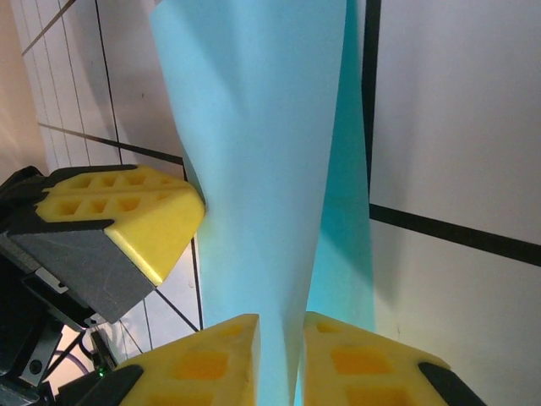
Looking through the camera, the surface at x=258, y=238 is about 12.2 cm away.
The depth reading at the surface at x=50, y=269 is 12.6 cm.
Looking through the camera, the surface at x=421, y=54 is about 6.7 cm away.
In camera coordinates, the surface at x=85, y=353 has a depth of 51.4 cm.
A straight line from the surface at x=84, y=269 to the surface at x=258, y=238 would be 6.9 cm long.
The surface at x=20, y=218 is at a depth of 12.9 cm.
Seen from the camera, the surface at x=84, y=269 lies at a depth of 12.8 cm.
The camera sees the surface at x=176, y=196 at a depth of 13.8 cm.
